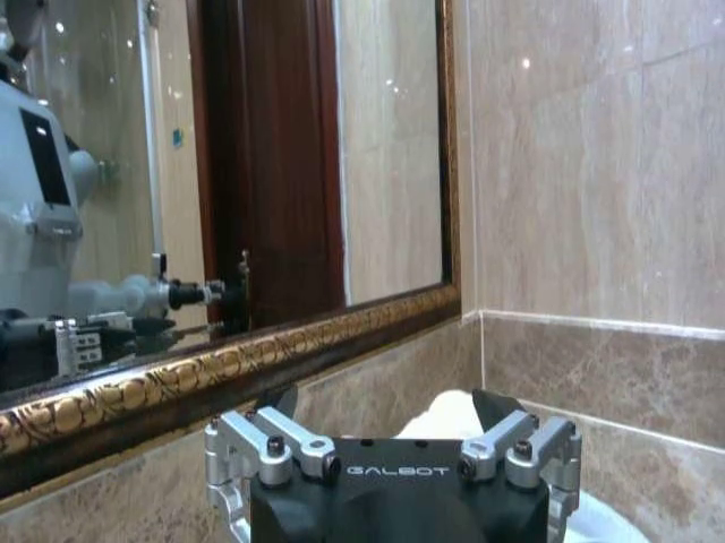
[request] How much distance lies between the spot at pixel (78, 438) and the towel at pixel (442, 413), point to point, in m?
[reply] The 3D distance between the spot at pixel (78, 438) and the towel at pixel (442, 413) comes to 0.305 metres.
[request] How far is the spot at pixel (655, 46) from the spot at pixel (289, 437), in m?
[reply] A straight line from the spot at pixel (655, 46) to the spot at pixel (289, 437) would be 0.668 metres long.
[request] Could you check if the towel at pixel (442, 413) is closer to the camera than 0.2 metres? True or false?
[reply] false
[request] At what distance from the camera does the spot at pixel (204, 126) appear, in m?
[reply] The depth of the spot at pixel (204, 126) is 1.412 metres.
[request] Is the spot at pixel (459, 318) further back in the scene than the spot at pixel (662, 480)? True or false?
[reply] true
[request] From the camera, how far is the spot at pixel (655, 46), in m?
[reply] The distance between the camera and the spot at pixel (655, 46) comes out to 0.536 metres.
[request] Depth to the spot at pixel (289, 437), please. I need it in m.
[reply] Along the camera's viewing axis, the spot at pixel (289, 437) is 0.136 metres out.
